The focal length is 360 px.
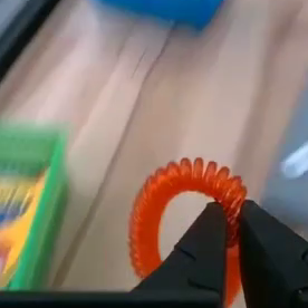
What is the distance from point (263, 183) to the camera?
0.268 metres

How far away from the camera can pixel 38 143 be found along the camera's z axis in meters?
0.255

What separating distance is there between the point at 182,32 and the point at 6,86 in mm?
174

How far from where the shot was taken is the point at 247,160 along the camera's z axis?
28.0 centimetres

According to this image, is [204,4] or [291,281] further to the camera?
[204,4]

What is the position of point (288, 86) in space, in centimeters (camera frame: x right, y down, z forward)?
(11.9, -6.0, 30.7)

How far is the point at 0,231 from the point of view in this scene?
0.246 m

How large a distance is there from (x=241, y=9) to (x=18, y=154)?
25.5cm

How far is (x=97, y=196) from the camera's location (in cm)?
28.4

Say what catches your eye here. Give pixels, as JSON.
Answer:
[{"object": "small red coiled rubber ring", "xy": [173, 225]}]

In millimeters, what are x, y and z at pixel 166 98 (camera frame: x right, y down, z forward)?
(12, -49, 319)

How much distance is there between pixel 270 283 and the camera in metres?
0.069

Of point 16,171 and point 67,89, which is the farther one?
point 67,89

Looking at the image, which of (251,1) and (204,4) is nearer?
(204,4)

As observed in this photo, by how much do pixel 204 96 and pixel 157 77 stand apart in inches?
1.90

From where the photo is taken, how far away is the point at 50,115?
32.8cm

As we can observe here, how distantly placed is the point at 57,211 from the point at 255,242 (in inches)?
8.21

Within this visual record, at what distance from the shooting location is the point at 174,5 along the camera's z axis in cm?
33.2
